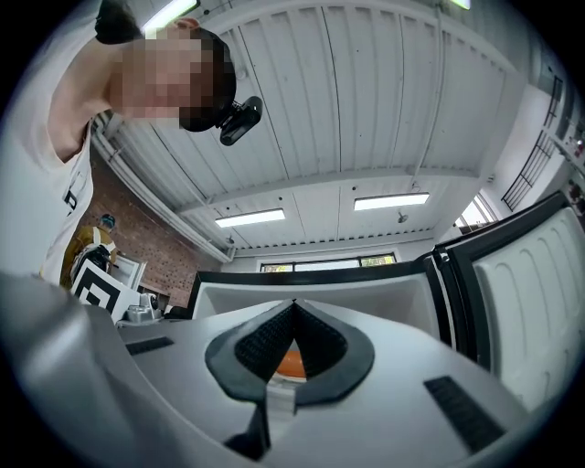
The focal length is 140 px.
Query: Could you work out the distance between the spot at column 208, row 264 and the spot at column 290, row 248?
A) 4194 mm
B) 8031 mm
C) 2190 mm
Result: C) 2190 mm
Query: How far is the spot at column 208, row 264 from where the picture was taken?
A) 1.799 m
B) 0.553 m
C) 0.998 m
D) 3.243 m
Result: D) 3.243 m
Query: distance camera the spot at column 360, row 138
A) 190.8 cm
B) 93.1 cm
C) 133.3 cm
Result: C) 133.3 cm
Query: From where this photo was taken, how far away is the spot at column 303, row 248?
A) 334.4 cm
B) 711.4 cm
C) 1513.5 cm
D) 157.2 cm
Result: A) 334.4 cm
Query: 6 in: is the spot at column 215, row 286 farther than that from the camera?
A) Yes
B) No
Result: A) Yes
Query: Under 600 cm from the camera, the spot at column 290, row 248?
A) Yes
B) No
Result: A) Yes
